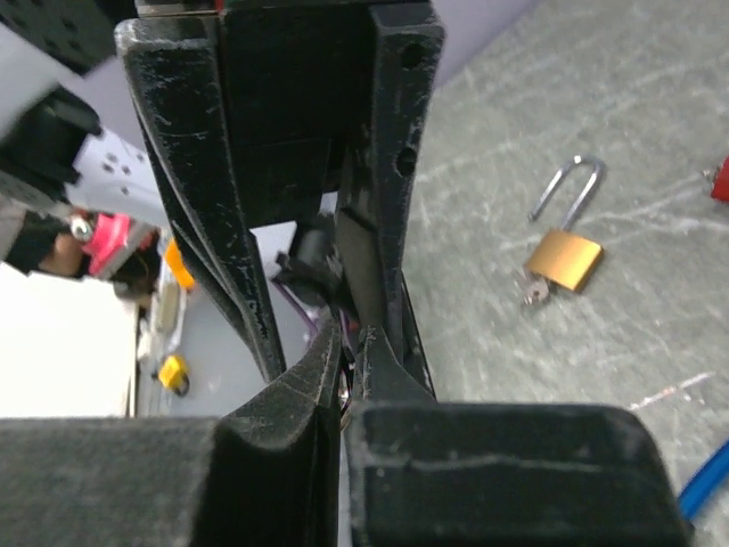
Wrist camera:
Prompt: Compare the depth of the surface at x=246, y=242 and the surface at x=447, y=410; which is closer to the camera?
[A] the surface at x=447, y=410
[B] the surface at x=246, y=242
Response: A

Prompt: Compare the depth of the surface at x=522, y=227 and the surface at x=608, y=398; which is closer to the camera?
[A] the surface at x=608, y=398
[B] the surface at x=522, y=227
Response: A

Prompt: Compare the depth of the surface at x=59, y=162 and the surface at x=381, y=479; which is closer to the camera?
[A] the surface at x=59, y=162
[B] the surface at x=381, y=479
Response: B

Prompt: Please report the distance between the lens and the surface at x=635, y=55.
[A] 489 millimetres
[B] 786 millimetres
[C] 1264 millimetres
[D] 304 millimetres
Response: A

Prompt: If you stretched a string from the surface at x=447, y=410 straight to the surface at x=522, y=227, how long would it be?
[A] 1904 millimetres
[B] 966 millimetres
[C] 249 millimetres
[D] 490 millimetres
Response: D

